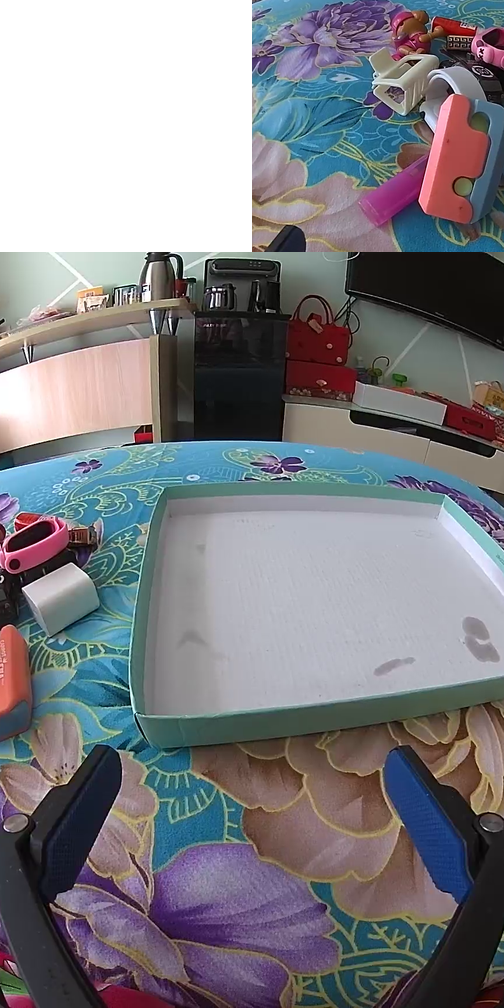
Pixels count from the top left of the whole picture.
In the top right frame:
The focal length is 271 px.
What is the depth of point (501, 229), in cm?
15.2
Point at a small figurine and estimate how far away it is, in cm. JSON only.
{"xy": [409, 30], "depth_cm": 25.9}
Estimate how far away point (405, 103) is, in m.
0.205
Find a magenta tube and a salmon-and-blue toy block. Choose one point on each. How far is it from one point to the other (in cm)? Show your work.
Magenta tube: pixel (396, 193), depth ≈ 16.1 cm
Salmon-and-blue toy block: pixel (466, 158), depth ≈ 14.7 cm
Gap in the image plane ≈ 4.5 cm
Depth gap = 16.1 - 14.7 = 1.4 cm
Straight-line distance = √(gap in the image plane² + depth gap²) = √(4.5² + 1.4²) = 4.7 cm
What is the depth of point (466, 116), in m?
0.147
